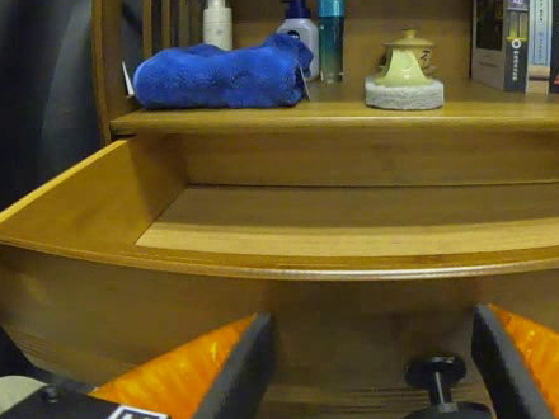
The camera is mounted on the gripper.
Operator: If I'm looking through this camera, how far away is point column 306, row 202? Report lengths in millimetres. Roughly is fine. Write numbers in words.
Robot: four hundred sixty-two millimetres
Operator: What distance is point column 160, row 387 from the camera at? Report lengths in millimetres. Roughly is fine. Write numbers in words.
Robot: one hundred six millimetres
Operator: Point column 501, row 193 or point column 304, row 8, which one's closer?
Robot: point column 501, row 193
